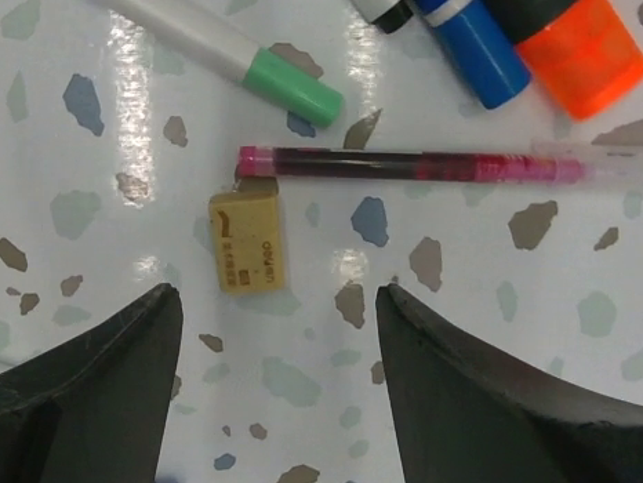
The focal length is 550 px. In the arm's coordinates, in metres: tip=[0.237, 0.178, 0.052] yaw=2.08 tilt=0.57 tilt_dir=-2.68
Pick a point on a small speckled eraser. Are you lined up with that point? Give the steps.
Small speckled eraser: pixel (244, 217)
Going straight down, the gripper lands at: (274, 258)
Offset right in the image ≈ -0.009 m
Offset up in the image ≈ 0.014 m
Image right, in the arm's axes = (cos(yaw), sin(yaw)) = (cos(2.08), sin(2.08)) = (-0.487, 0.873)
Image up, in the arm's axes = (-sin(yaw), cos(yaw)) = (-0.873, -0.487)
Move = offset right · image right + offset up · image up = -0.009 · (-0.487, 0.873) + 0.014 · (-0.873, -0.487) = (-0.008, -0.015) m
New position = tip + move = (0.237, 0.178) + (-0.008, -0.015) = (0.229, 0.163) m
Distance to move = √((-0.008)² + (-0.015)²) = 0.017 m
Lined up (within 0.02 m)? 0.017 < 0.02, so yes
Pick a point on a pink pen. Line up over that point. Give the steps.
Pink pen: pixel (556, 164)
Going straight down, the gripper lands at: (274, 258)
Offset right in the image ≈ 0.091 m
Offset up in the image ≈ 0.030 m
Image right, in the arm's axes = (cos(yaw), sin(yaw)) = (cos(2.08), sin(2.08)) = (-0.487, 0.873)
Image up, in the arm's axes = (-sin(yaw), cos(yaw)) = (-0.873, -0.487)
Move = offset right · image right + offset up · image up = 0.091 · (-0.487, 0.873) + 0.030 · (-0.873, -0.487) = (-0.071, 0.065) m
New position = tip + move = (0.237, 0.178) + (-0.071, 0.065) = (0.166, 0.243) m
Distance to move = √((-0.071)² + 0.065²) = 0.096 m
Lined up before the move (within 0.02 m)? 0.096 ≥ 0.02, so no
